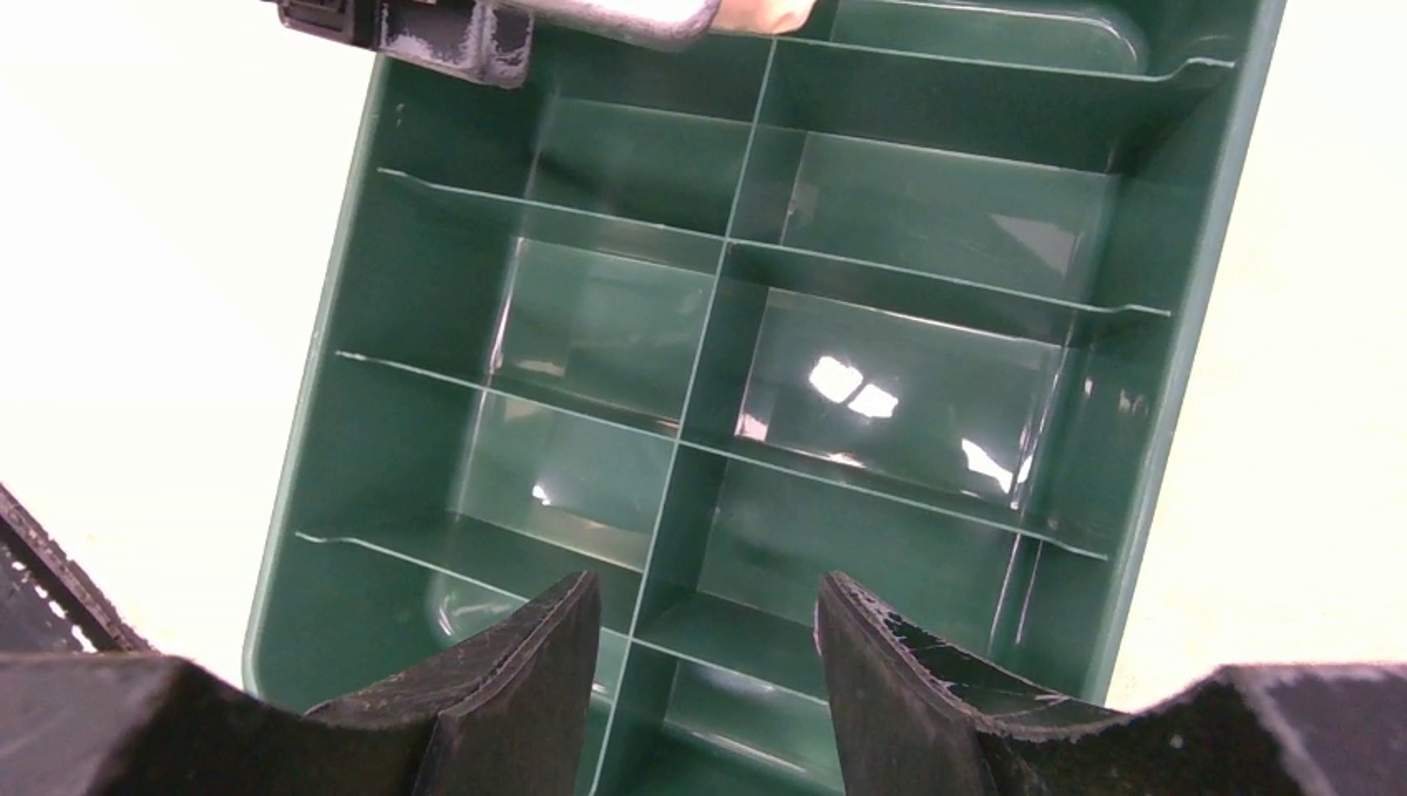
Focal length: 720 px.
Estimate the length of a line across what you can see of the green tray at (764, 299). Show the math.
Physical span ≈ 23.8 cm
Edges: (333, 260), (1167, 450)
Apparent span = √((1167 − 333)² + (450 − 260)²) = 855 px
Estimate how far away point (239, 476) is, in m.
0.33
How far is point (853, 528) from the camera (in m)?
0.26
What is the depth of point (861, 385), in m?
0.26
